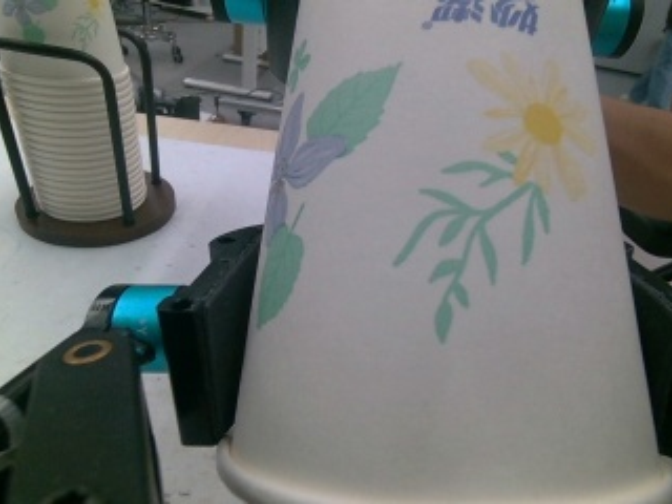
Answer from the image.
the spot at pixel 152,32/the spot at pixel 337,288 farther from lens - The spot at pixel 152,32
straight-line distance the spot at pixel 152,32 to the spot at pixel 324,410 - 379.1 cm
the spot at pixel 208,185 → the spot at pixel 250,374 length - 38.2 cm
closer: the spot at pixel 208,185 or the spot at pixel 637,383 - The spot at pixel 637,383
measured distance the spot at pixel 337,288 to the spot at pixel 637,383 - 4.5 cm
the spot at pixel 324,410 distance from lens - 5.8 cm
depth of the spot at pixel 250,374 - 7.0 cm
